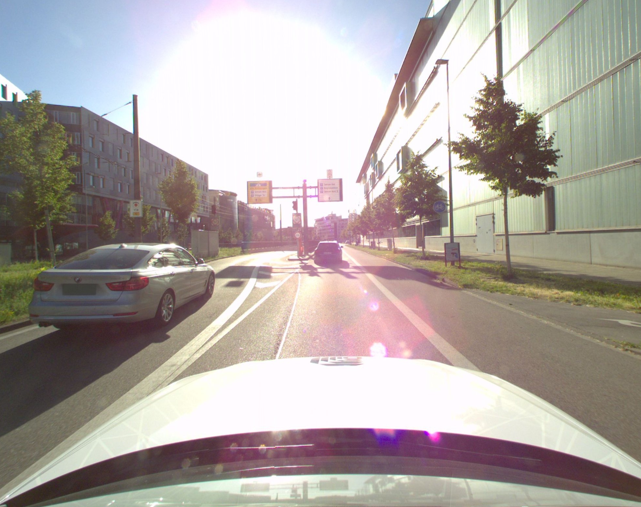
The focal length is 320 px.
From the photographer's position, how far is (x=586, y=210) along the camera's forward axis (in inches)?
516

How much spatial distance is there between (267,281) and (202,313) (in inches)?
190

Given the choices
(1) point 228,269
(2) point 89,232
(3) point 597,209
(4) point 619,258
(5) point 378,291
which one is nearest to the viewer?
(5) point 378,291

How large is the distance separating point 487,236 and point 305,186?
17.7 m

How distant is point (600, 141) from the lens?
40.0 ft

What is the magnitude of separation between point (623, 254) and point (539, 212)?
5.16m

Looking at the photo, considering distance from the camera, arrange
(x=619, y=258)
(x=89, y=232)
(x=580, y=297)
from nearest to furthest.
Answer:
(x=580, y=297)
(x=619, y=258)
(x=89, y=232)

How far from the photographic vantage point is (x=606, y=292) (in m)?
7.49

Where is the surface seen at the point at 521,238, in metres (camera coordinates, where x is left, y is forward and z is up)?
(-11.54, 17.72, 0.86)

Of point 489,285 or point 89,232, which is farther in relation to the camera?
point 89,232

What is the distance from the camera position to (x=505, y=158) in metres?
10.7

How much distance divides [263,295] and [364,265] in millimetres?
10408

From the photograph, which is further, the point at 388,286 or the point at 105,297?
the point at 388,286

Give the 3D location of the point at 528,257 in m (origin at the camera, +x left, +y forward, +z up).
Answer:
(-11.20, 16.64, -0.21)

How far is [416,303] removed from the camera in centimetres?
762

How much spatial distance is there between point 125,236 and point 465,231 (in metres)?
73.5

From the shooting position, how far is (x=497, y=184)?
10.1 meters

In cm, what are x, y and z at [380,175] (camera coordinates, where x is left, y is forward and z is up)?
(-1275, 6608, 1651)

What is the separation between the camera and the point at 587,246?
13.0 metres

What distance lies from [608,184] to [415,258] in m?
10.8

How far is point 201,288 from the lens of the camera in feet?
26.8

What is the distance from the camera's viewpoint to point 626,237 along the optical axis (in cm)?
1124

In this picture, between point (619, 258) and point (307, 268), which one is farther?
point (307, 268)
